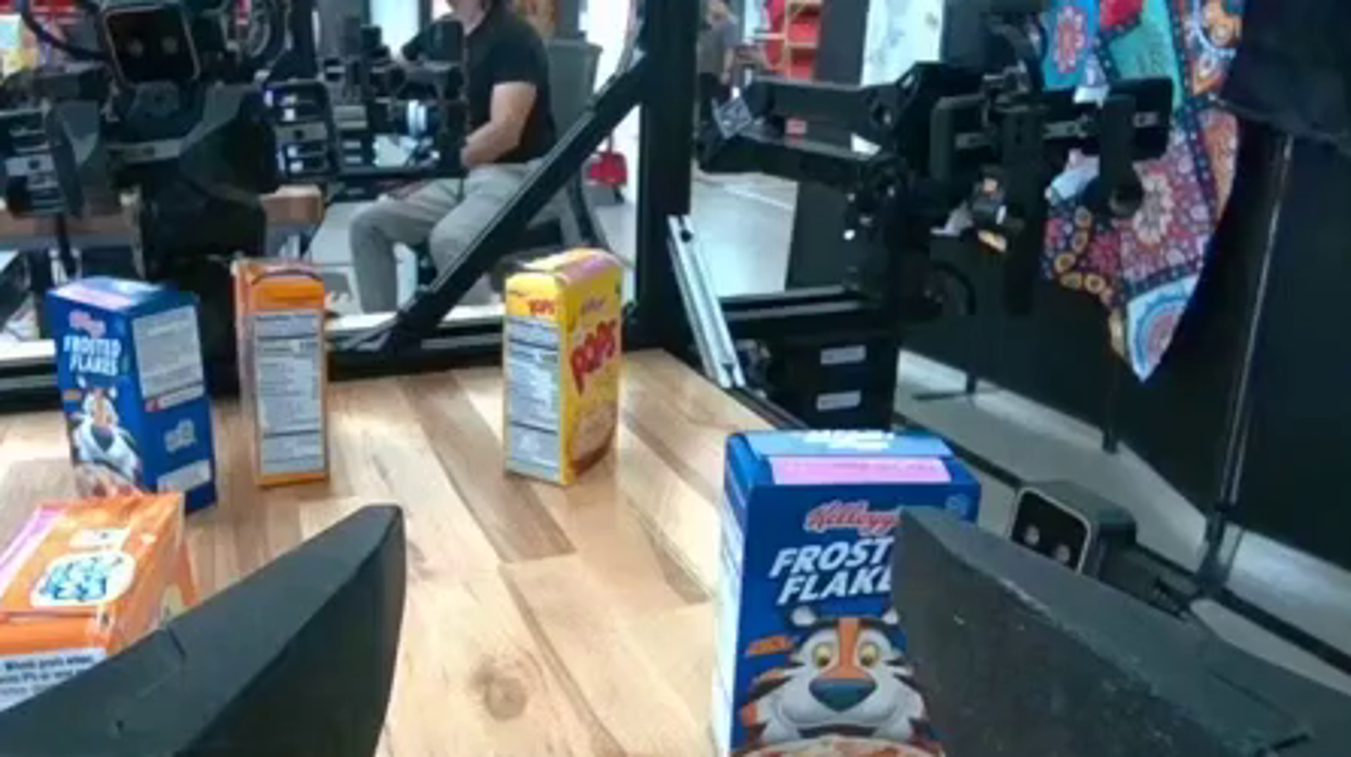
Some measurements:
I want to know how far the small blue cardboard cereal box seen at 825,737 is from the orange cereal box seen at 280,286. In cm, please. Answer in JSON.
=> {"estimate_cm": 36.8}
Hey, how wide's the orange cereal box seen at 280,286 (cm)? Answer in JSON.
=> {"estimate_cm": 4.6}
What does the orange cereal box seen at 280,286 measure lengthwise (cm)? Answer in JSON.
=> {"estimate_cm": 12.9}
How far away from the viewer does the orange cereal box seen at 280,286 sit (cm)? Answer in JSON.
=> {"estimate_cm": 54.1}
